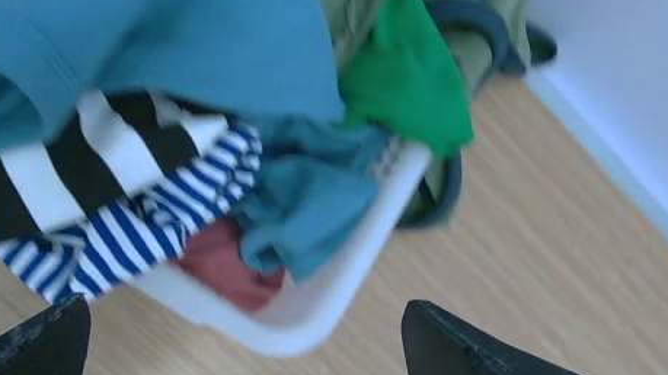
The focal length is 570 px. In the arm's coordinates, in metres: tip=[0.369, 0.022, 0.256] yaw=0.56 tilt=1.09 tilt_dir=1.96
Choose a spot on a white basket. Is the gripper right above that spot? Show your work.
White basket: pixel (306, 313)
Spot straight below the gripper: (140, 338)
Gap right in the picture ≈ 0.076 m
Gap up in the picture ≈ 0.012 m
Picture right, in the arm's axes = (cos(yaw), sin(yaw)) = (cos(0.56), sin(0.56)) = (0.847, 0.531)
Picture up, in the arm's axes = (-sin(yaw), cos(yaw)) = (-0.531, 0.847)
Move = gap right · picture right + gap up · picture up = 0.076 · (0.847, 0.531) + 0.012 · (-0.531, 0.847) = (0.058, 0.051) m
Target = tip + move = (0.369, 0.022) + (0.058, 0.051) = (0.427, 0.073) m
Length of the move = √(0.058² + 0.051²) = 0.077 m
Lined up (within 0.02 m)? 0.077 ≥ 0.02, so no
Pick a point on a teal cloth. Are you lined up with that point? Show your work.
Teal cloth: pixel (309, 201)
Spot straight below the gripper: (140, 338)
Gap right in the picture ≈ 0.071 m
Gap up in the picture ≈ 0.069 m
Picture right, in the arm's axes = (cos(yaw), sin(yaw)) = (cos(0.56), sin(0.56)) = (0.847, 0.531)
Picture up, in the arm's axes = (-sin(yaw), cos(yaw)) = (-0.531, 0.847)
Move = gap right · picture right + gap up · picture up = 0.071 · (0.847, 0.531) + 0.069 · (-0.531, 0.847) = (0.023, 0.096) m
Target = tip + move = (0.369, 0.022) + (0.023, 0.096) = (0.392, 0.118) m
Length of the move = √(0.023² + 0.096²) = 0.099 m
Lined up (within 0.02 m)? 0.099 ≥ 0.02, so no
